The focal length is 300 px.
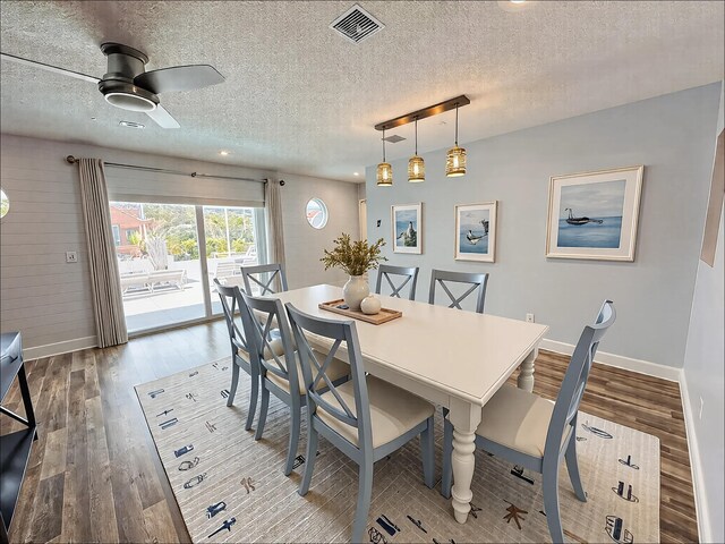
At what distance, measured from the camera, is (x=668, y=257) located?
2592mm

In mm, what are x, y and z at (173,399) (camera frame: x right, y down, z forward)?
(-1631, 1102, 2598)

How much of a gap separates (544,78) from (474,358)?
213 centimetres

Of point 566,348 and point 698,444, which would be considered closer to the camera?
point 698,444

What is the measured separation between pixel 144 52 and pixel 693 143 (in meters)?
4.03

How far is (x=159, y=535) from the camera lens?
1.43 m

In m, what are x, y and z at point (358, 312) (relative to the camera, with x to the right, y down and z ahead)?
(-0.03, 0.30, 2.24)

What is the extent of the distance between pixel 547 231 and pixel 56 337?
5.82m

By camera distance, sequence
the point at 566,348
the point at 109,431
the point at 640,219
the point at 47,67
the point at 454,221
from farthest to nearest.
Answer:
the point at 454,221
the point at 566,348
the point at 640,219
the point at 109,431
the point at 47,67

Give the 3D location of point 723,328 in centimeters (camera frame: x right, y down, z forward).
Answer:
(183, 28, 152)

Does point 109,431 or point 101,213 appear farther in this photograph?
point 101,213

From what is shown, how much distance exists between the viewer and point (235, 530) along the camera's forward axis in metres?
1.45

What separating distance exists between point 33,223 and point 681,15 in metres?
5.74

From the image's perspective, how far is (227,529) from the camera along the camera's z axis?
57.3 inches

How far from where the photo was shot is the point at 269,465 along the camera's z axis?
186 centimetres

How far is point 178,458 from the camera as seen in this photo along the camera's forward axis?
193 cm

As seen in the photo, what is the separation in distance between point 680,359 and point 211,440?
3904 mm

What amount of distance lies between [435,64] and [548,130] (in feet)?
6.08

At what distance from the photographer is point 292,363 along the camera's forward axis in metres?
1.65

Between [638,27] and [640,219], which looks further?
[640,219]

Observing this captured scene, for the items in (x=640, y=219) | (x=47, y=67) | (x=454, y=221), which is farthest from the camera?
(x=454, y=221)

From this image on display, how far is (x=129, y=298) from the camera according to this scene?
4.25 metres

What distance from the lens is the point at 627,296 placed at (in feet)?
9.27
